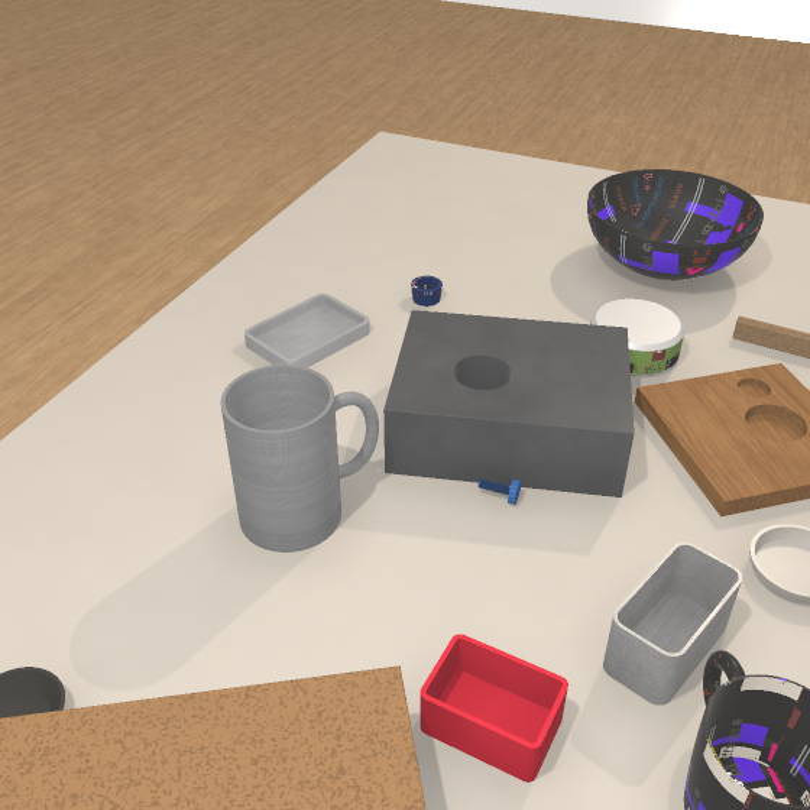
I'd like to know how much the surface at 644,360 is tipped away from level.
around 90 deg
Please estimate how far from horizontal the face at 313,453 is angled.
around 90 deg
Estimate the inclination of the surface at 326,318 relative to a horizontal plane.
around 0 deg
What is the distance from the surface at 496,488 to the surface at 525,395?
around 7.5 centimetres
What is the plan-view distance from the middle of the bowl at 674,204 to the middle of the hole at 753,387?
around 24.4 centimetres
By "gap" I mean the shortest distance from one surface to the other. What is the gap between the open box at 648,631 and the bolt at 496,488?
around 12.5 centimetres
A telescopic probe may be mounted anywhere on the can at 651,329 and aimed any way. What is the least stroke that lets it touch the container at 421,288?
around 15.7 centimetres
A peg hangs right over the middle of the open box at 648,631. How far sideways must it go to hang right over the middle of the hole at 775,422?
around 25.0 centimetres
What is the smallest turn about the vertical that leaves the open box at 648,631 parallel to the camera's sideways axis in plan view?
around 48 deg
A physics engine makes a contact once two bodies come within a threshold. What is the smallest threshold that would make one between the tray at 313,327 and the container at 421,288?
around 6.5 centimetres
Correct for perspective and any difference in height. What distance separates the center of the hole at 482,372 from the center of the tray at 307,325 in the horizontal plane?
around 21.3 centimetres
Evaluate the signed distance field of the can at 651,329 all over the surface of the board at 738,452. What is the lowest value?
around 2.8 centimetres
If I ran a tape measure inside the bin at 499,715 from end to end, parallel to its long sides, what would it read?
around 6.9 centimetres
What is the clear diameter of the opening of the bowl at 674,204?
around 17.5 centimetres
